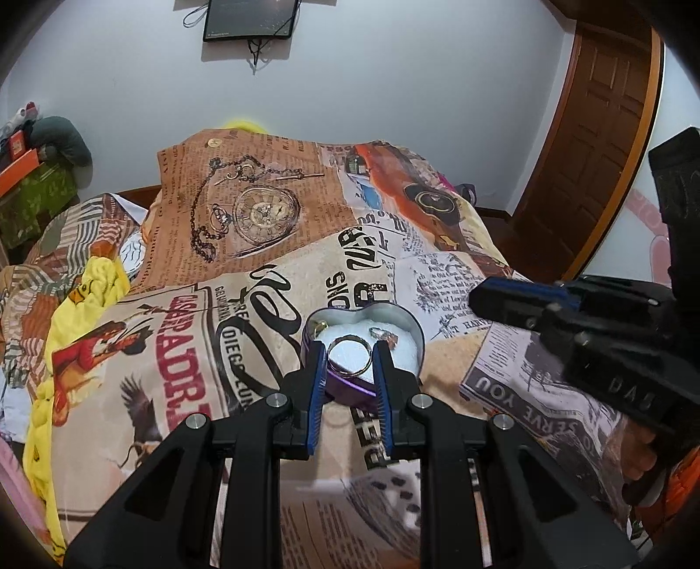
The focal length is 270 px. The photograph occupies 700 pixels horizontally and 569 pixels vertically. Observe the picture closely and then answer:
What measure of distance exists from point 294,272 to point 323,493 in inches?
9.41

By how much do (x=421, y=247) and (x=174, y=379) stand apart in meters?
0.397

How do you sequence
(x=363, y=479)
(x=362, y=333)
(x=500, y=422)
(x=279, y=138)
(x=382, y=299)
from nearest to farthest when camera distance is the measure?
(x=500, y=422)
(x=363, y=479)
(x=362, y=333)
(x=382, y=299)
(x=279, y=138)

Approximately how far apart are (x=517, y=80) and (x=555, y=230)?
1119 millimetres

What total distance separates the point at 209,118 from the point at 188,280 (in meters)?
1.061

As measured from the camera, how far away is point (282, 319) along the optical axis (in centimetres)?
26.8

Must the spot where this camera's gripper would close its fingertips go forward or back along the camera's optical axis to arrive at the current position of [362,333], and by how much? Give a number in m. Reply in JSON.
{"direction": "forward", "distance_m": 0.095}

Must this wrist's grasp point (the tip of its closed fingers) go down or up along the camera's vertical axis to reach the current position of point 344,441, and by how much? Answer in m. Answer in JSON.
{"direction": "down", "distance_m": 0.081}

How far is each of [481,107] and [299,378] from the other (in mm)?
1865

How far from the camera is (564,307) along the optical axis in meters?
0.091

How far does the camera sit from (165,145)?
971mm

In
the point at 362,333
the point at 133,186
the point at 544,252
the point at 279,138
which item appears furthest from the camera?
the point at 544,252

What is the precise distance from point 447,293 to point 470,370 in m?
0.104

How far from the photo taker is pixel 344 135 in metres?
1.282

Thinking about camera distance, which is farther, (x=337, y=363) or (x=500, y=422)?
(x=337, y=363)

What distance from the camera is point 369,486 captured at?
0.138 m

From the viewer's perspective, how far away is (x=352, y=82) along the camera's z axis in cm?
107.0

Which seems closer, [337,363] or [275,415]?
[275,415]

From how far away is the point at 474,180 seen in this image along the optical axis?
1.727m

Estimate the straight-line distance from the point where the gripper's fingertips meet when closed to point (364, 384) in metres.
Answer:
0.058

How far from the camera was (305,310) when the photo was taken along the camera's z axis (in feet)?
0.920

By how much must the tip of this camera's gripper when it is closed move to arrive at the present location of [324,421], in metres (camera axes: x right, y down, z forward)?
(-0.020, 0.072, 0.054)

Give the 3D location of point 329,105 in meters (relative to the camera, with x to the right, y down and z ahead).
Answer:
(-0.107, -0.880, 1.134)

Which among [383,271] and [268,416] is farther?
[383,271]

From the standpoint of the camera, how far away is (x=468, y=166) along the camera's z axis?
162.4 cm

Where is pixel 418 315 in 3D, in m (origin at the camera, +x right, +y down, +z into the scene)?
(0.072, 0.037, 0.282)

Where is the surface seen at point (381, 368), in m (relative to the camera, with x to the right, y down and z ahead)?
(0.012, 0.034, 0.102)
